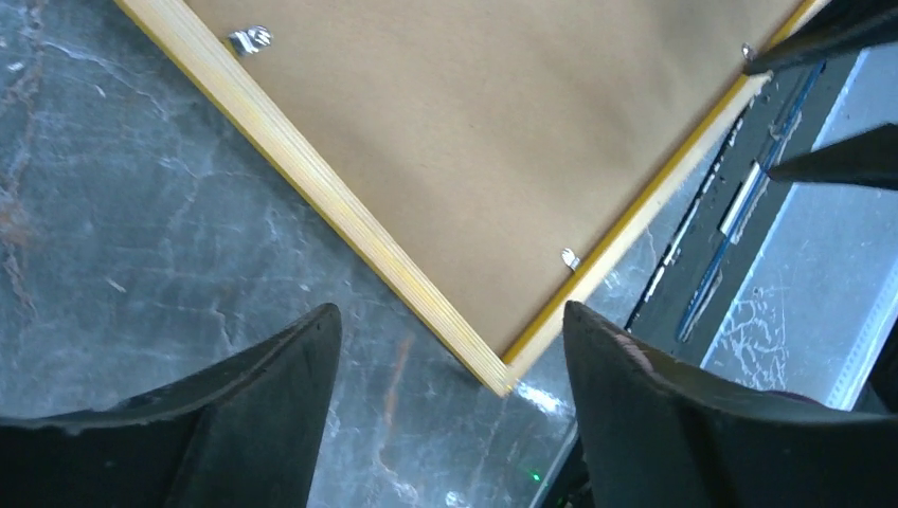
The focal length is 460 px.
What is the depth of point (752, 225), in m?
0.40
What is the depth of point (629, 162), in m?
0.29
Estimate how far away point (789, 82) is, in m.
0.39
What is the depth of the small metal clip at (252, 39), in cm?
16.5
